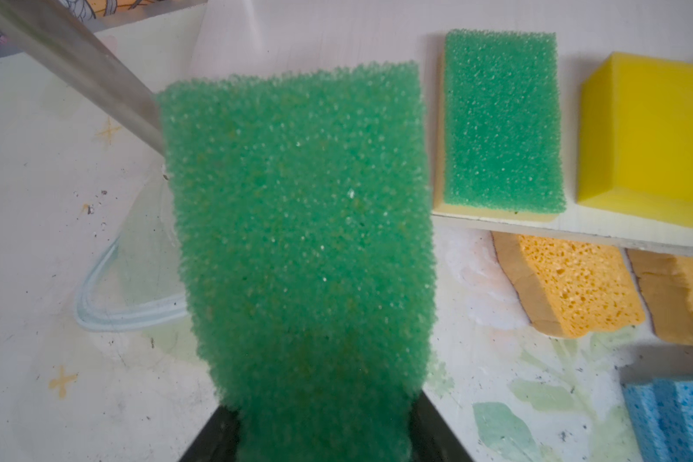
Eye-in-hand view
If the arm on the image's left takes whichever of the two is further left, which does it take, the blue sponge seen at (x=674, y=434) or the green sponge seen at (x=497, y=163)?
the green sponge

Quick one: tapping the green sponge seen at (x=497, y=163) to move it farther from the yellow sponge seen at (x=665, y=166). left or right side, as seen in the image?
right

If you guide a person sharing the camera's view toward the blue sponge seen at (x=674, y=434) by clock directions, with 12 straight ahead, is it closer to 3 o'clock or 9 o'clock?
3 o'clock

